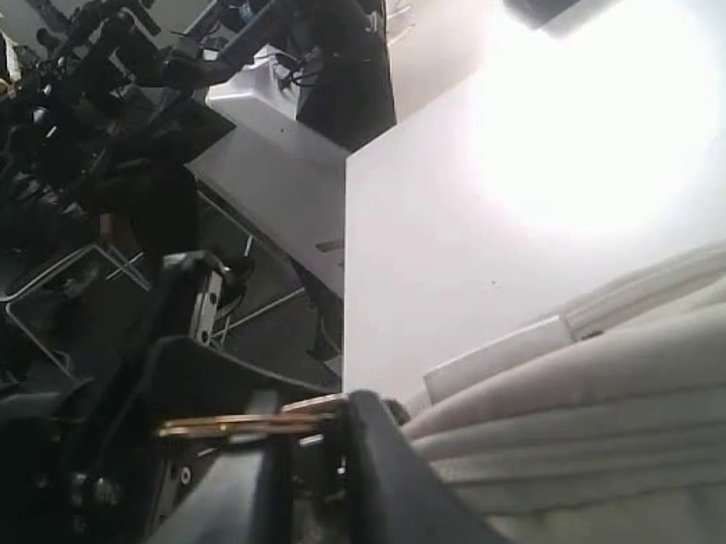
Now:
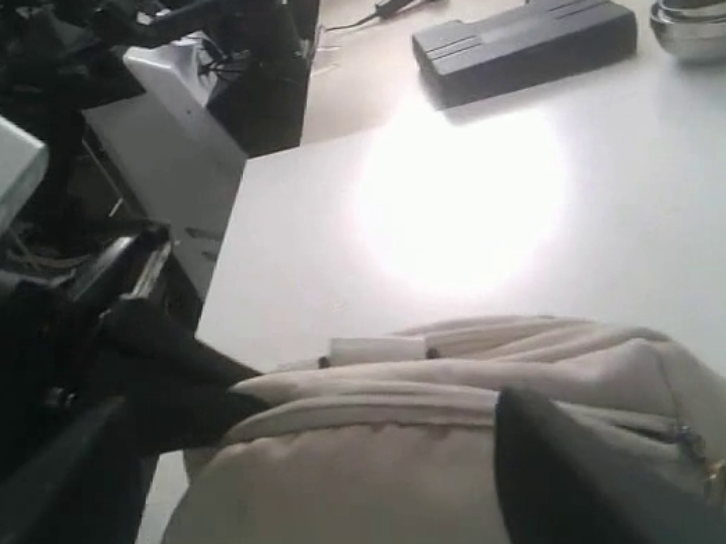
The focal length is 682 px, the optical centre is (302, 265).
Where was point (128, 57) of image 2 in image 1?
[210, 98]
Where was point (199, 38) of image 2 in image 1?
[270, 54]
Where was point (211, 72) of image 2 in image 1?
[292, 83]
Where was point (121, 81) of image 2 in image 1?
[211, 123]
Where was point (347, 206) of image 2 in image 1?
[465, 166]
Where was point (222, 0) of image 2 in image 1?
[277, 5]
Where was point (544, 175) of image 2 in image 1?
[690, 50]
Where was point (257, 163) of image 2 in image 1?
[359, 155]
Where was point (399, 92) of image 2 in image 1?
[486, 26]
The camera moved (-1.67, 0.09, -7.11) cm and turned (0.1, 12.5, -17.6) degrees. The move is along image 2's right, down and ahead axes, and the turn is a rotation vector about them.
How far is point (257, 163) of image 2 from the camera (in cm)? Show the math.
In image 1: (359, 155)
Lens distortion: small
Without the rotation = (359, 155) rotated by (-0.1, -12.5, 17.6) degrees = (242, 156)
Parallax in x = 242 - 257 = -15 px
Pixels from centre = 242 - 302 = -60 px
Depth = (focal length * move right - pixels from centre * move ahead) / parallax = (682 * (-1.67) - (-60) * (-7.11)) / (-15) = (-1138.94 - 426.6) / (-15) = -1565.54 / (-15) = 104.4 cm
